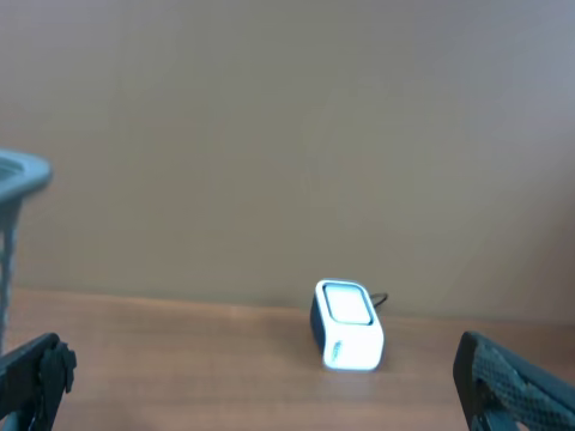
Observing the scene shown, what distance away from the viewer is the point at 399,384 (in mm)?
569

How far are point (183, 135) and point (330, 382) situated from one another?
1.415 ft

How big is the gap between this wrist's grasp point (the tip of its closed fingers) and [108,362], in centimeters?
48.9

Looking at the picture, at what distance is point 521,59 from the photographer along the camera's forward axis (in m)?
0.677

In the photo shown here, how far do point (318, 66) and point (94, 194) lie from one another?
0.417 m

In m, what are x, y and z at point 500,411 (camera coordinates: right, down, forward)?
(0.044, 0.041, 0.083)

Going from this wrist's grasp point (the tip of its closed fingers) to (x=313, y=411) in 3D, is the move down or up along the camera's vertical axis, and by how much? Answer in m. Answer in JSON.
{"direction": "down", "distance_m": 0.211}

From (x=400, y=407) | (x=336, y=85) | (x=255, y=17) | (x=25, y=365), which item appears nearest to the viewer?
(x=25, y=365)

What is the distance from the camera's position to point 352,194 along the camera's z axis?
0.701 m

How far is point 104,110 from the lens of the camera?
57.8 cm

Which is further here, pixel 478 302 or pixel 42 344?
pixel 478 302

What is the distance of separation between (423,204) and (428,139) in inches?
4.65

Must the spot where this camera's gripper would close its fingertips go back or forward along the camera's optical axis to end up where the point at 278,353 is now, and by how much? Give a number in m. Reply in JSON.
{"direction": "forward", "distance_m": 0.489}

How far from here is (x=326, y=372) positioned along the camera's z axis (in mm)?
563

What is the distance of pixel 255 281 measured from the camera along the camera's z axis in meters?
0.719

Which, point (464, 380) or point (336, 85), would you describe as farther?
point (336, 85)

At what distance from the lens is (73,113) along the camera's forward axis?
0.570m

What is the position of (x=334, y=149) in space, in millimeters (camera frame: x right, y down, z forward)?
(79, -113, 669)

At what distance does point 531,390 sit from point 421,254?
726mm

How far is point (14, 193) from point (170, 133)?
39.6 cm

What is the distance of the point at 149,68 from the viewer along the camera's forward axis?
57.3cm

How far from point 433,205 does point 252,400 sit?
47.3cm

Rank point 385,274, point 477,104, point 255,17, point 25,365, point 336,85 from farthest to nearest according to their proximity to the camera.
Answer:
point 385,274 → point 477,104 → point 336,85 → point 255,17 → point 25,365

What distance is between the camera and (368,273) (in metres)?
0.757

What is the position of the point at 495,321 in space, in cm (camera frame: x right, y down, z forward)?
(42.8, 21.9, 82.5)

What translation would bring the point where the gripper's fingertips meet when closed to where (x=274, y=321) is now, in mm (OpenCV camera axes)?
(-15, 149, 576)

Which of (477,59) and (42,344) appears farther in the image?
(477,59)
